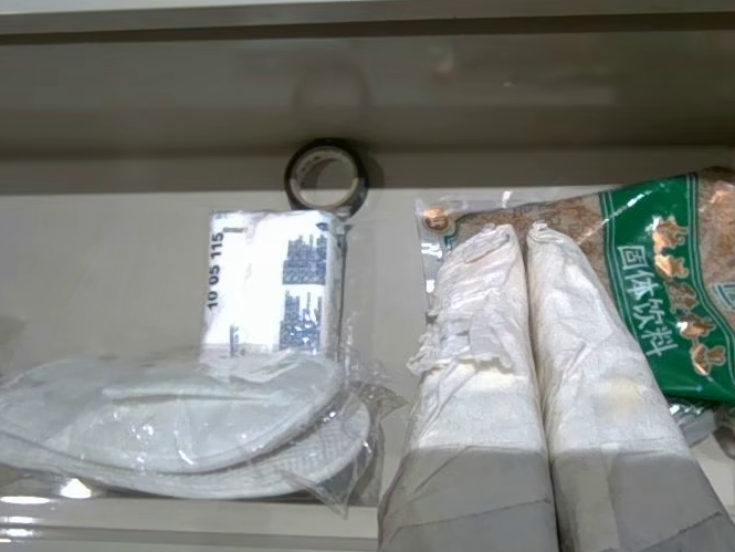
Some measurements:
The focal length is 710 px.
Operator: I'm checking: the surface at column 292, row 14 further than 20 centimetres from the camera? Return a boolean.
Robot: true
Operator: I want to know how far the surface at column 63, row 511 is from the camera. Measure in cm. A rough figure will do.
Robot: 41
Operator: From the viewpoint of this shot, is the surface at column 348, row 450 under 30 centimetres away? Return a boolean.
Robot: false
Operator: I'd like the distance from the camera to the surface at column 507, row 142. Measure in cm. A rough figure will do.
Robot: 52
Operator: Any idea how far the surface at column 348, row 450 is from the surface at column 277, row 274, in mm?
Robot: 149
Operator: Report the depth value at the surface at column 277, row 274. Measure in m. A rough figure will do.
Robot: 0.49
